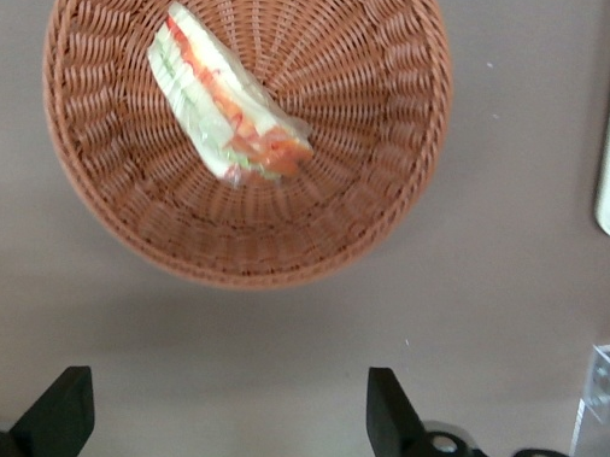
Q: how far do the fingers have to go forward to get to the sandwich
A: about 138 mm
Q: Estimate the left/right move needed to align the gripper with the sandwich.
A: 12 mm left
Q: Identify whether the end effector should move up or down in the wrist image to point at the sandwich.
A: up
